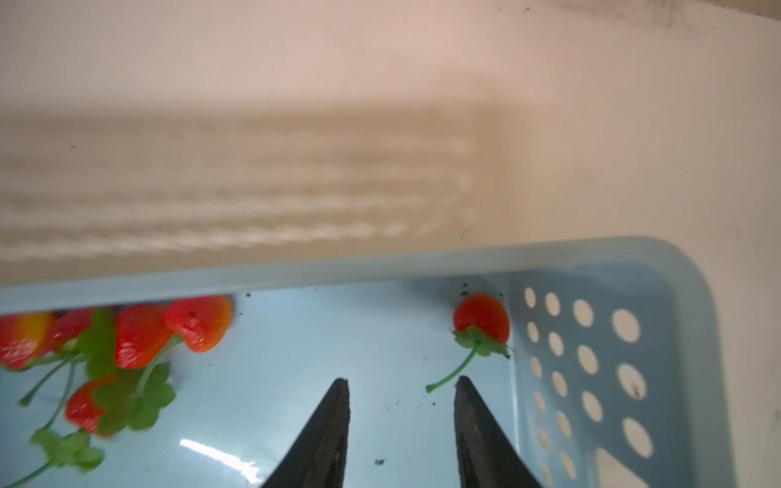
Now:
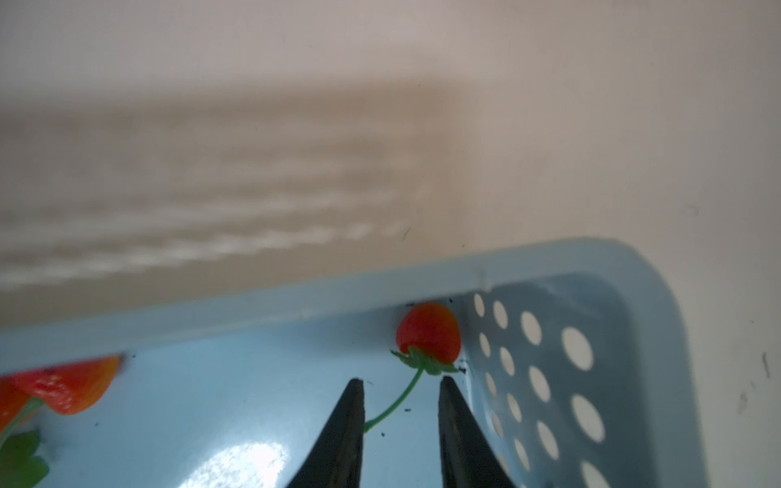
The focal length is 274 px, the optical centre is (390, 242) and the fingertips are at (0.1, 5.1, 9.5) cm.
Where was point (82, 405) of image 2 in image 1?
[208, 346]
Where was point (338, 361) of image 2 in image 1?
[403, 333]
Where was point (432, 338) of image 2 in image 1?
[486, 322]
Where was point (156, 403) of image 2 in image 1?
[257, 354]
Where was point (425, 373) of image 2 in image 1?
[477, 354]
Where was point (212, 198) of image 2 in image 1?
[290, 192]
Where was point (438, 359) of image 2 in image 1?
[493, 338]
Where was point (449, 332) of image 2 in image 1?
[500, 319]
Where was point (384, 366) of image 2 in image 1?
[442, 342]
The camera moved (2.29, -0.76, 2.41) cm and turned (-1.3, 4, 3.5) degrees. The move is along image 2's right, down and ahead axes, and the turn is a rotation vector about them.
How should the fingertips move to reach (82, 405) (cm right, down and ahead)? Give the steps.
In image 1: (208, 346)
Lens distortion: small
Without the rotation = (208, 346) rotated by (1.3, -4, -3.5) degrees = (188, 356)
Disparity in x = 188 - 82 = 106 px
Pixels from centre = 188 - 390 = -202 px
Depth = (focal length * move right - pixels from centre * move ahead) / disparity = (274 * 2.29 - (-202) * 2.41) / 106 = (627.46 - (-486.82)) / 106 = 1114.28 / 106 = 10.5 cm
Right of the camera ~ -11.8 cm
Down from the camera ~ 5.9 cm
Offset = (right, down, depth) - fingertips = (-11.8, 5.9, 10.5) - (0.1, 5.1, 9.5) = (-11.9, 0.8, 1.0) cm
Between the fingers? no
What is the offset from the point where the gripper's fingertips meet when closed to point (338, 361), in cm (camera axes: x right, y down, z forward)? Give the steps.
In image 1: (403, 333)
Lens distortion: small
Without the rotation = (403, 333) rotated by (1.3, -4, -3.5) degrees = (389, 326)
Disparity in x = 389 - 338 = 51 px
Pixels from centre = 389 - 390 = -1 px
Depth = (focal length * move right - pixels from centre * move ahead) / disparity = (274 * 2.29 - (-1) * 2.41) / 51 = (627.46 - (-2.41)) / 51 = 629.87 / 51 = 12.4 cm
Right of the camera ~ -2.4 cm
Down from the camera ~ 5.0 cm
Offset = (right, down, depth) - fingertips = (-2.4, 5.0, 12.4) - (0.1, 5.1, 9.5) = (-2.5, -0.1, 2.9) cm
Between the fingers? no
